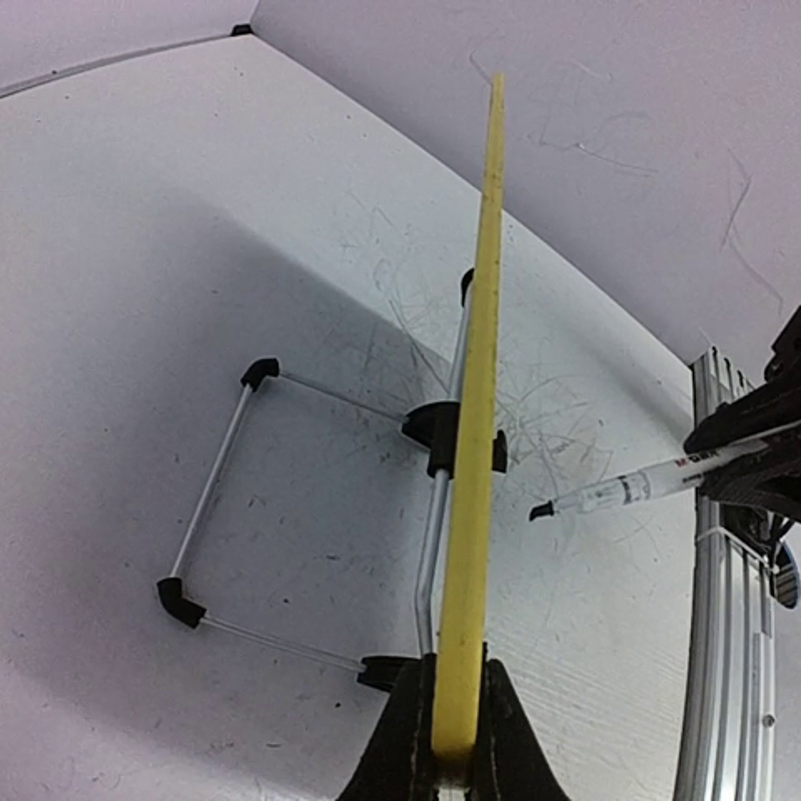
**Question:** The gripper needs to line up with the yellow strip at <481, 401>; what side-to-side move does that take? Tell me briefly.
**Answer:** Just about 0.4 centimetres to the right.

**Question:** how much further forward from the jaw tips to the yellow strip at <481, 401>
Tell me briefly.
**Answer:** Still 2.6 centimetres.

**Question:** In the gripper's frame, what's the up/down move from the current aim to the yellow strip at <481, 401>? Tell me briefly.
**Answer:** Should be 4.3 centimetres up.

